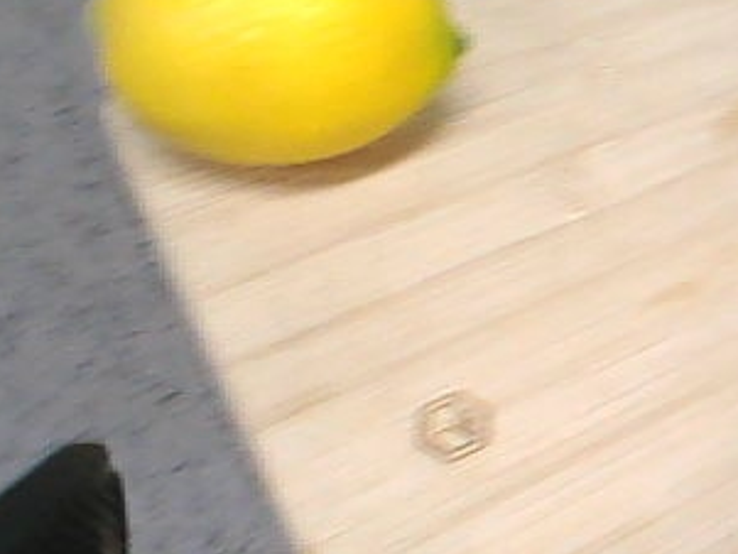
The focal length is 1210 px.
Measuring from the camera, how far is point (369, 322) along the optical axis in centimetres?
29.3

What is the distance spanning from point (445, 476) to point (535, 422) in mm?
25

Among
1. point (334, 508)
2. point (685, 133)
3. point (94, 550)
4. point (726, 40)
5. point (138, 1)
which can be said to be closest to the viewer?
point (94, 550)

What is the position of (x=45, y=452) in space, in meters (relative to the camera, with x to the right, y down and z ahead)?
(-0.073, 0.040, 0.296)

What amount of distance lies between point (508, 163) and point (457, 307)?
0.05 m

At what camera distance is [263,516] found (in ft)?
0.93

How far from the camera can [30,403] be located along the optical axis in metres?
0.30

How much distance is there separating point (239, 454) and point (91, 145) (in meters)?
0.11

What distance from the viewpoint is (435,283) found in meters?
0.30

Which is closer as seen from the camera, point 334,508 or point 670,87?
point 334,508

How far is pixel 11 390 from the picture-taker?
0.31 m

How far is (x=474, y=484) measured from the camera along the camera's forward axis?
26.6cm

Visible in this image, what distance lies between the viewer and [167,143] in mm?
330

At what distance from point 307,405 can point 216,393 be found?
3.4 cm

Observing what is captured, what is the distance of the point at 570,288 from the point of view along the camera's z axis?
298 millimetres

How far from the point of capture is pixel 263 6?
0.920ft

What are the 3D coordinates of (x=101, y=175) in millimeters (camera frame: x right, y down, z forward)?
(-74, -29, 349)

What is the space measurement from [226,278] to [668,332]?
0.11 metres

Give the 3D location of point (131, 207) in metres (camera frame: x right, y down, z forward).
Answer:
(-0.064, -0.019, 0.342)

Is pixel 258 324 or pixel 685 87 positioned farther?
pixel 685 87

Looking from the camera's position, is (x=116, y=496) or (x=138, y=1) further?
(x=138, y=1)

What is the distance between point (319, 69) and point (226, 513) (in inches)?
4.06

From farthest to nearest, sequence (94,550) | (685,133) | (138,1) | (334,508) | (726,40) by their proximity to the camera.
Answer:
(726,40) → (685,133) → (138,1) → (334,508) → (94,550)
